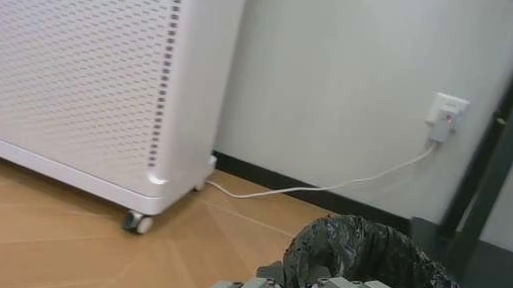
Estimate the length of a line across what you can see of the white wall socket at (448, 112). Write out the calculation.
Physical size: about 8.5 cm
Edge pixels: (432, 105), (461, 118)
Size in pixels = sqrt((461 - 432)^2 + (118 - 105)^2) = 32 px
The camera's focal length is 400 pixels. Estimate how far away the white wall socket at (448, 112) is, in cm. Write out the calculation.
Distance from the camera = focal length * physical size / size in pixels = 400 * 8.5 / 32 = 106.2 cm
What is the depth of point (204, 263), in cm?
86.2
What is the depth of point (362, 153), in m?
1.188
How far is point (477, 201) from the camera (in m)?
0.849
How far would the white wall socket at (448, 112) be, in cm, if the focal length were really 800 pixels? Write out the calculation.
Distance from the camera = focal length * physical size / size in pixels = 800 * 8.5 / 32 = 212.5 cm
